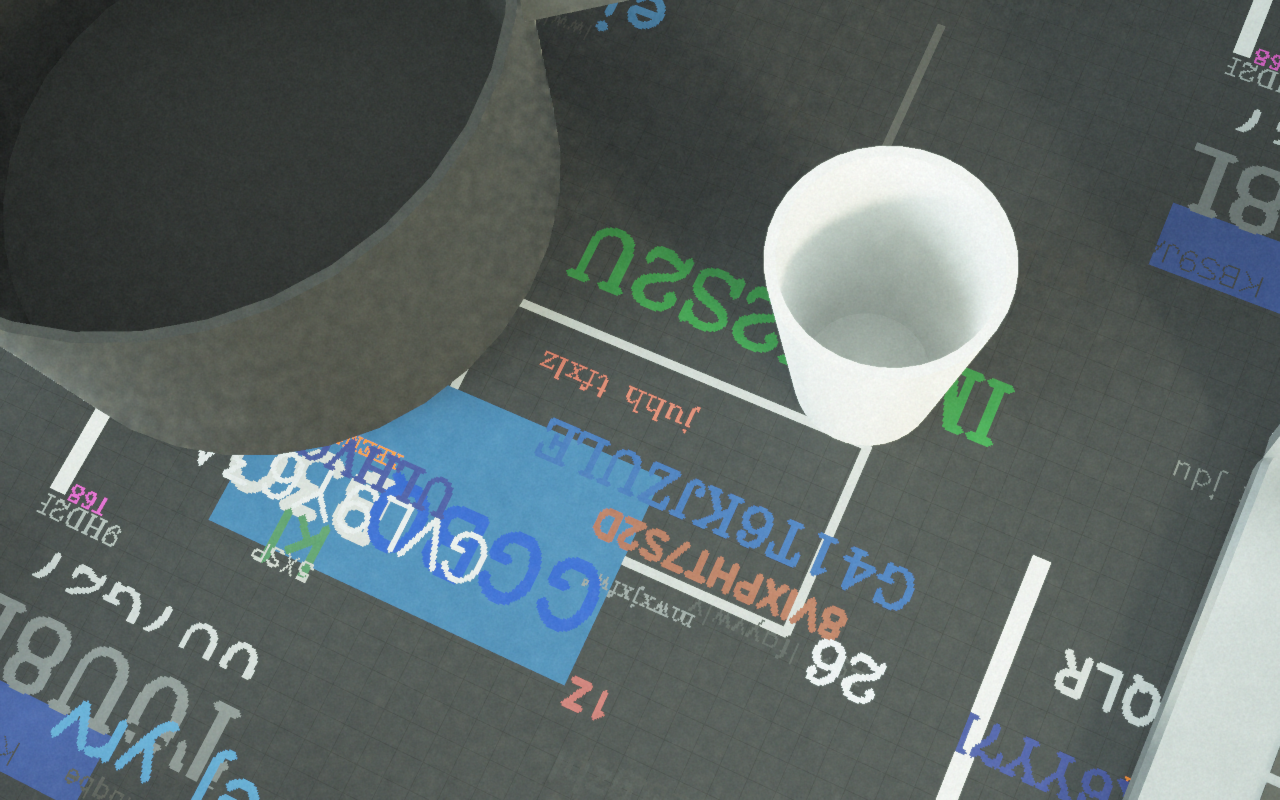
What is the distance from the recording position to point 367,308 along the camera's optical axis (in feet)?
1.351

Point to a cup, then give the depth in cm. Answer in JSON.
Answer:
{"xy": [885, 286], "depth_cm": 47.1}

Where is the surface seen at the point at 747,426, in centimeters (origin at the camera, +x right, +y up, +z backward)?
(3.4, -0.8, -48.5)

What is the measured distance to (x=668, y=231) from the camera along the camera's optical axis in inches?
19.96

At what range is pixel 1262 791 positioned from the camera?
0.429m

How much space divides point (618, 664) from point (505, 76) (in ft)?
0.586

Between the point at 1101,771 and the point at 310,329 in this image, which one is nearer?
the point at 310,329

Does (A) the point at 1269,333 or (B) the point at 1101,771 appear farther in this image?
(A) the point at 1269,333

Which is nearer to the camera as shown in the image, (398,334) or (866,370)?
(866,370)

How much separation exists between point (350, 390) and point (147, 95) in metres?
0.154

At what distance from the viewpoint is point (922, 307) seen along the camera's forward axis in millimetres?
469

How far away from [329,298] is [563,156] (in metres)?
0.146

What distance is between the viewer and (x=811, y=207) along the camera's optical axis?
0.416 m

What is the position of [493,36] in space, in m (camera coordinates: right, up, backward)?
(-0.050, 0.125, -0.530)

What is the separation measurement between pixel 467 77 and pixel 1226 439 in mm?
274

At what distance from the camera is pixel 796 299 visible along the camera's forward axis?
44.7 cm

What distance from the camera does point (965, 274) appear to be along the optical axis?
43.0 centimetres

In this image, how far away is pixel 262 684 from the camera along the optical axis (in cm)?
47.1
